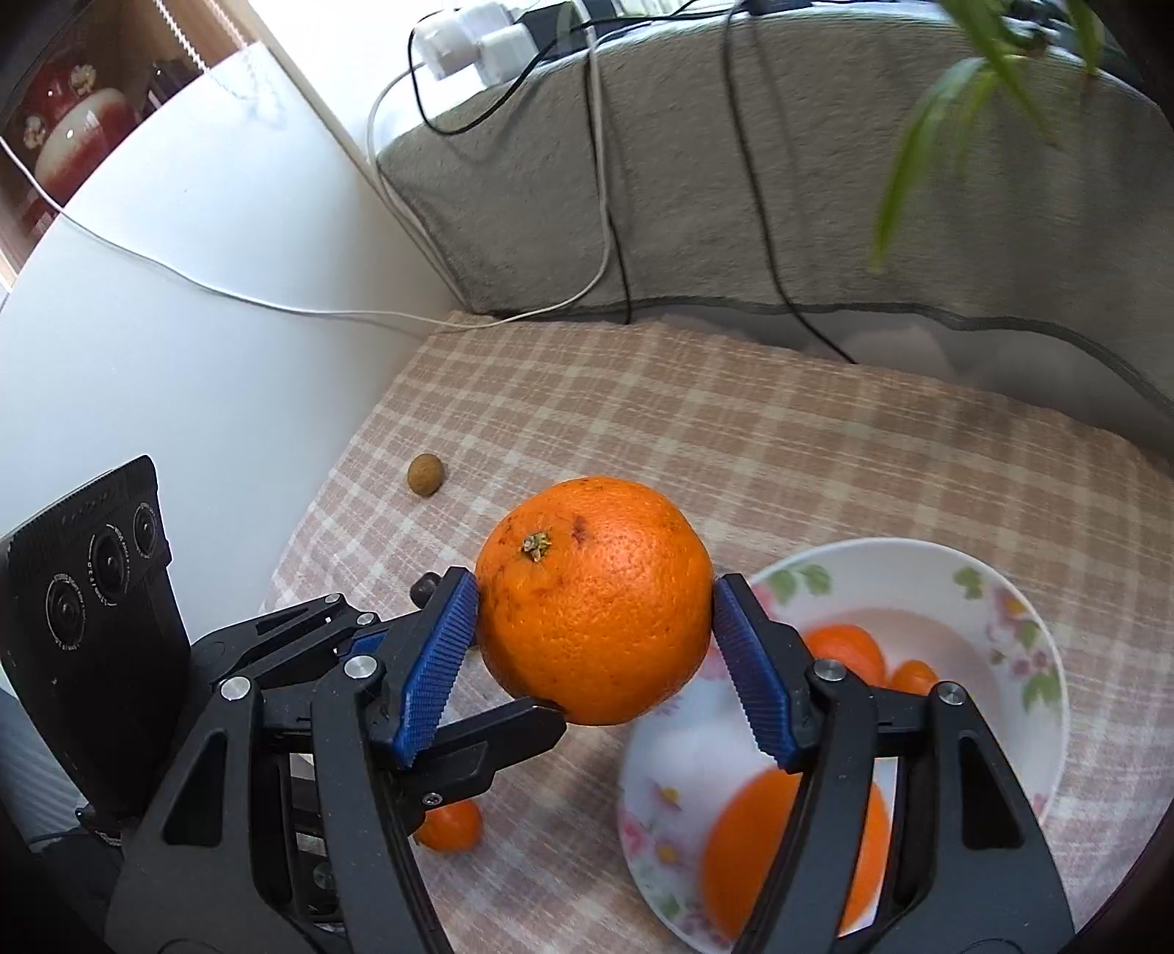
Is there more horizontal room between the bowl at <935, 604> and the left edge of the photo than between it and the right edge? Yes
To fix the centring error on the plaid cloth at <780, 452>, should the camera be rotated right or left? Right
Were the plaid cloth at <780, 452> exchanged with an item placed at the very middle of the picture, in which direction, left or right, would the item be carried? Right
